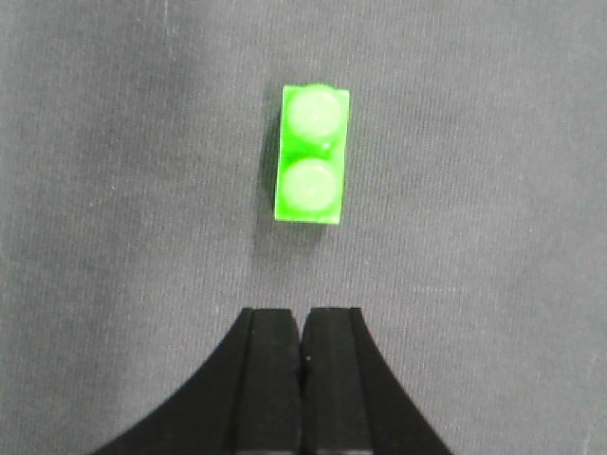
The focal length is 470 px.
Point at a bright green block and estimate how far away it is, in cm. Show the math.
Pixel: (315, 109)
Edges: (307, 222), (317, 84)
Size in pixels = √((317 − 307)² + (222 − 84)²) = 138 px
Real size ≈ 6.0 cm
Depth = focal length × real size / size in pixels = 470 × 6.0 / 138 = 20.4 cm
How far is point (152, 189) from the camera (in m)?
0.240
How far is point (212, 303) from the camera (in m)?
0.241
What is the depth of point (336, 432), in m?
0.067
